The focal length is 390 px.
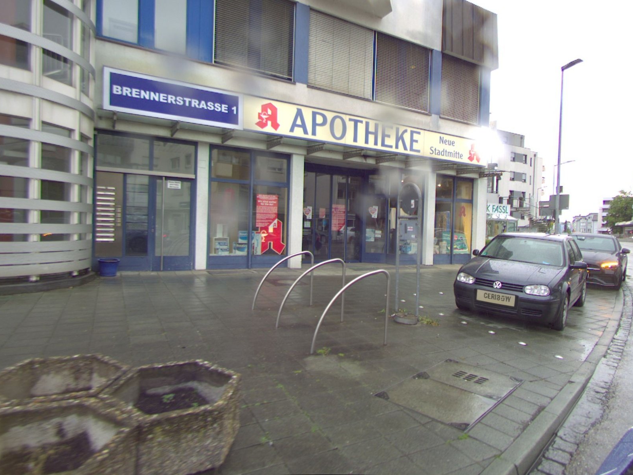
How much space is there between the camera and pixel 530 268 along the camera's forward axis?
605 cm

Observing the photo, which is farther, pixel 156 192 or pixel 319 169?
pixel 319 169

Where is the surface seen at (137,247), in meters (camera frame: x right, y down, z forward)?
(-4.10, 0.23, 9.14)

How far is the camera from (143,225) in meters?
9.20

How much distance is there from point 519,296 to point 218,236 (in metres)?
7.11

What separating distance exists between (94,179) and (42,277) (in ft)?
8.88

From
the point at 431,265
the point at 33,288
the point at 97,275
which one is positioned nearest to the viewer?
the point at 33,288

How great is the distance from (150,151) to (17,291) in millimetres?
5247

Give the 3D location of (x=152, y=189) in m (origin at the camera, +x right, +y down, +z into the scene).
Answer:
(-3.78, -1.07, 9.21)

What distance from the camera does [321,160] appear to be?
1211cm

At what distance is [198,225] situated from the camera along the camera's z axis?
9.74 m

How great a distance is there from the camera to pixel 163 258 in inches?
369

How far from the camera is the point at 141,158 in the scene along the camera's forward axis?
10.5 metres

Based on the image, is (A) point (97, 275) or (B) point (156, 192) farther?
(B) point (156, 192)

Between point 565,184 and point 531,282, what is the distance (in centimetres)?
1297

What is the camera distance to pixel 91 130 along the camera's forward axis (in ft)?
26.6

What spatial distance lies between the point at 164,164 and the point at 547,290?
9.41m

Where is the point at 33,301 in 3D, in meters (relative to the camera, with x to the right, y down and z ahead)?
(-4.21, 0.92, 6.00)

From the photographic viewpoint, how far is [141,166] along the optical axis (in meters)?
10.4

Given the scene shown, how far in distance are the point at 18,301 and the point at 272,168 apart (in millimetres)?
8908

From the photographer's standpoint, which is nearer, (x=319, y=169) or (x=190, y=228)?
(x=190, y=228)

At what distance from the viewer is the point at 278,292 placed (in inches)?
292

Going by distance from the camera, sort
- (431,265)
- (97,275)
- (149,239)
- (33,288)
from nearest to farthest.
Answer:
(33,288)
(97,275)
(149,239)
(431,265)
